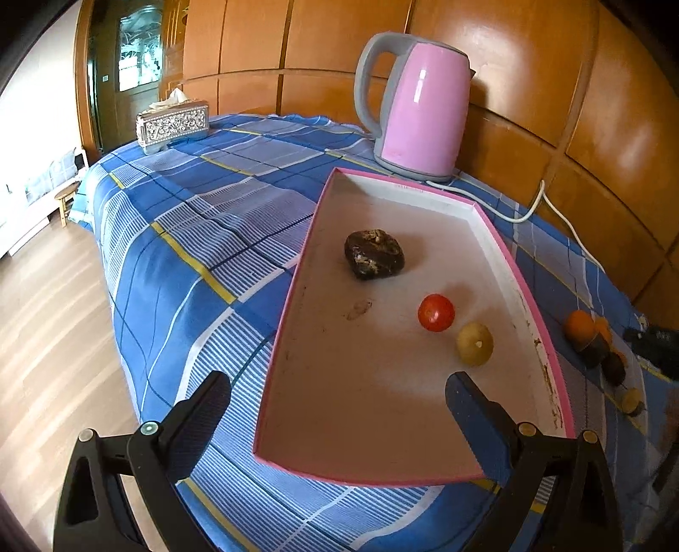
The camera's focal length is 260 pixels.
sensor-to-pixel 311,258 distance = 0.20 m
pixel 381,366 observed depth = 0.15 m
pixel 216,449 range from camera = 0.13 m
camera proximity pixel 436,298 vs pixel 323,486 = Pixel 323,486
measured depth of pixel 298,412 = 0.13 m
